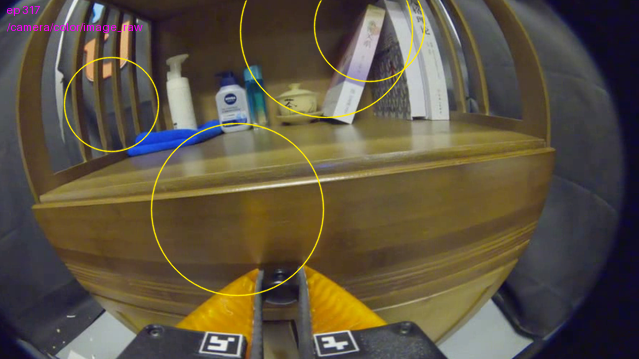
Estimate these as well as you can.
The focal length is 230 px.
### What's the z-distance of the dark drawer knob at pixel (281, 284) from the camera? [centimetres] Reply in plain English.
11.6 centimeters from the camera.

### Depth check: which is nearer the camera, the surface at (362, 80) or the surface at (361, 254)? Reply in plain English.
The surface at (361, 254) is the nearer one.

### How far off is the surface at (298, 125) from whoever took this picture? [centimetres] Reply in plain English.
Maybe 38.6 centimeters.

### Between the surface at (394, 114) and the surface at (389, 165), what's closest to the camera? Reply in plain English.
It looks like the surface at (389, 165) is nearer.

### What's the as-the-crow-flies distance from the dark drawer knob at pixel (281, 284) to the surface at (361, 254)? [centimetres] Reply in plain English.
My estimate is 5.4 centimeters.

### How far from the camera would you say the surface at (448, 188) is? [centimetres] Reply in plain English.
12.8 centimeters from the camera.

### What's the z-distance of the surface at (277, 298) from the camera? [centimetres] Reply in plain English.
The depth is 11.5 centimeters.

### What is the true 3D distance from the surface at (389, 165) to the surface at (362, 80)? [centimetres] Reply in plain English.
I get 22.9 centimeters.

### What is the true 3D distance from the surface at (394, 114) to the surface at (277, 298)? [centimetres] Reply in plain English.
About 36.1 centimeters apart.

